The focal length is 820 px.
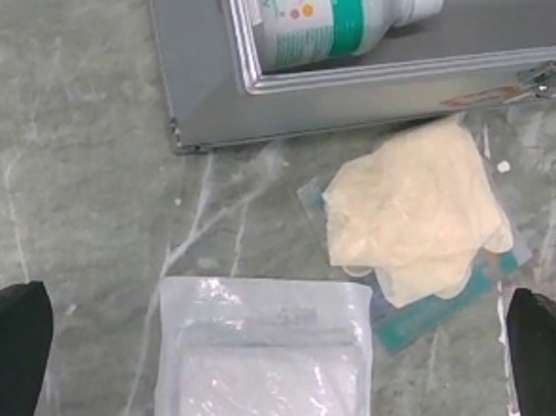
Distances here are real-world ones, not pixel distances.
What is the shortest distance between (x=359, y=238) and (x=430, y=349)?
0.215ft

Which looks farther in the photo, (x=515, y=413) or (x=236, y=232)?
(x=515, y=413)

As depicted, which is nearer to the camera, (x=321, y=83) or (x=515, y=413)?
(x=321, y=83)

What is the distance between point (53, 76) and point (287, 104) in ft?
0.393

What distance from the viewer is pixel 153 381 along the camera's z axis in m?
0.341

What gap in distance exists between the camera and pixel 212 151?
1.173ft

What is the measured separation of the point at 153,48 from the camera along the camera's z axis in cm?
35.4

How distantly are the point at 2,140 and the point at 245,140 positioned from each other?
3.93 inches

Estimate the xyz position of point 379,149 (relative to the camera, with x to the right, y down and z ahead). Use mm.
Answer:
(46, -27, 369)

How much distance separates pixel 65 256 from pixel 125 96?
0.236 feet

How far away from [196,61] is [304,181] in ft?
0.316

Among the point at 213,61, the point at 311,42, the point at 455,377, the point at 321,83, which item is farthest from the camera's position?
the point at 455,377

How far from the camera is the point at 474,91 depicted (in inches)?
12.62

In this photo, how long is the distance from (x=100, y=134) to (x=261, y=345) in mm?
112

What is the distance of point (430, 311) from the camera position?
1.249ft

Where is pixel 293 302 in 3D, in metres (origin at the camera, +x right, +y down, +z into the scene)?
(0.007, 0.042, 0.360)

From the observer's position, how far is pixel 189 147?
0.350 metres

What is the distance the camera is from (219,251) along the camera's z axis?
35.5 cm

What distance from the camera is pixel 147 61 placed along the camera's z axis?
0.353 metres

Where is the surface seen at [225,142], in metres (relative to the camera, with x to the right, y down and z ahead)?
(-0.022, -0.028, 0.346)

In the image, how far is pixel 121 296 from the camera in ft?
1.116

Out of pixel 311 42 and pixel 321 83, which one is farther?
pixel 311 42

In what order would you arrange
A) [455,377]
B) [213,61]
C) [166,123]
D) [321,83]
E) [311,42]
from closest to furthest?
1. [321,83]
2. [213,61]
3. [311,42]
4. [166,123]
5. [455,377]
